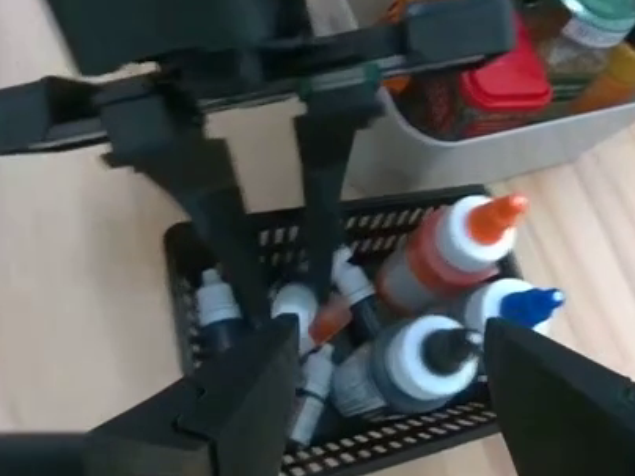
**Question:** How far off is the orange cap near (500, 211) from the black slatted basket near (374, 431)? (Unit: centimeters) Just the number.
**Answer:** 12.0

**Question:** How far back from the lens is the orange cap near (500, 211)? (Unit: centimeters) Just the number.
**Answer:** 17.3

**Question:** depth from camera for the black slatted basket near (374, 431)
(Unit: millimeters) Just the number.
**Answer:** 231

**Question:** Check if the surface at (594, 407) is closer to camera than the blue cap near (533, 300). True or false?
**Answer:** true

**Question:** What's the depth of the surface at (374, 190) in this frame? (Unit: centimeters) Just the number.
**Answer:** 28.1

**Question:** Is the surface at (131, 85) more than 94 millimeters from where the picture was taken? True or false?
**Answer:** true

